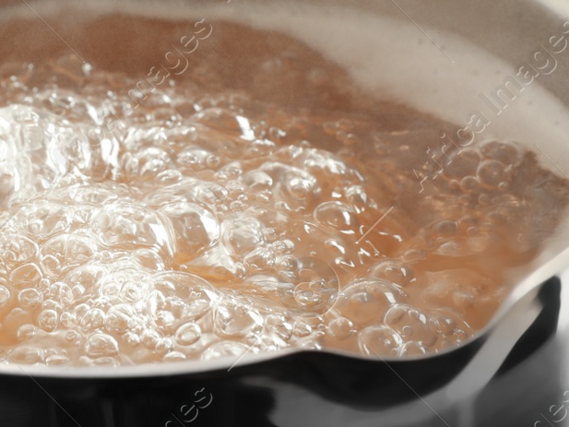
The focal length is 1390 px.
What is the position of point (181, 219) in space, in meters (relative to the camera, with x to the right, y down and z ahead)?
(-0.03, 0.00, 0.44)

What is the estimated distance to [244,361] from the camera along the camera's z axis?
292 mm

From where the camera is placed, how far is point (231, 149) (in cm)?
50

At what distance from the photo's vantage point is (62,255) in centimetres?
42

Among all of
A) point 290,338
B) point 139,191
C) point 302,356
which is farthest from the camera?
point 139,191

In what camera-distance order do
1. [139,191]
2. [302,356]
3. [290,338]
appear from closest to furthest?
1. [302,356]
2. [290,338]
3. [139,191]

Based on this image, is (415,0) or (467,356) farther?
(415,0)

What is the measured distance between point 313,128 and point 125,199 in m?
0.09

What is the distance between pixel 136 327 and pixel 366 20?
18cm

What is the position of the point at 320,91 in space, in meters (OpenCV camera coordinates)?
(0.01, -0.05, 0.53)

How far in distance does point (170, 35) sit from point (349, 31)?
7 cm

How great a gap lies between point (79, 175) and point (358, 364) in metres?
0.20

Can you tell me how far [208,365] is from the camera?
291mm

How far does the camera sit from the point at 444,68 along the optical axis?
1.67 ft

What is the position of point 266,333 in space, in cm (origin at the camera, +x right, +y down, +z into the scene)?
(-1, 3, 40)

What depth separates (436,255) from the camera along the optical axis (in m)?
0.45

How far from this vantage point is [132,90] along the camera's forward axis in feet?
1.73

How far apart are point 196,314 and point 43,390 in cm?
11

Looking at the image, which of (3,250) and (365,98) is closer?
(3,250)

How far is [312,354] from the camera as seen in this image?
0.29 meters

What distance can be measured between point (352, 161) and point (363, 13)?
57 millimetres

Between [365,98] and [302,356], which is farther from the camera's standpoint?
[365,98]

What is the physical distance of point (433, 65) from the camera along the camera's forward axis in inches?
20.1
